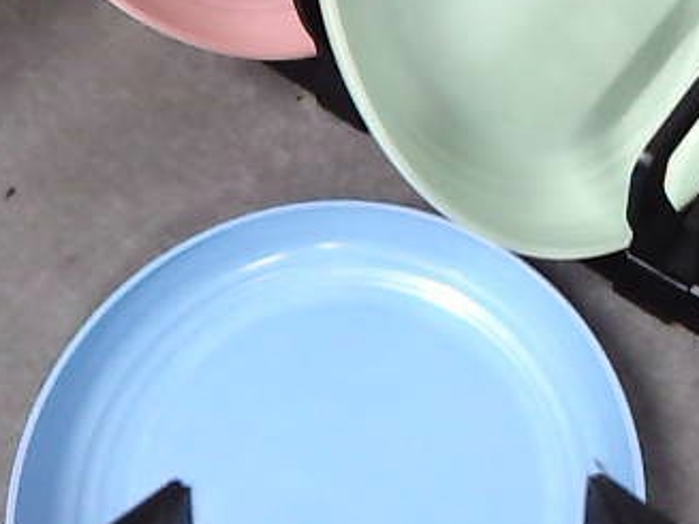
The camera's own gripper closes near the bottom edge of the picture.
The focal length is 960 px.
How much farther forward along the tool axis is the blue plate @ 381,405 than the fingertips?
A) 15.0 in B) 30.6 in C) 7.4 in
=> C) 7.4 in
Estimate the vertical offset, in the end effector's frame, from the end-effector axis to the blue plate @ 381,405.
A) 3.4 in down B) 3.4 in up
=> A) 3.4 in down
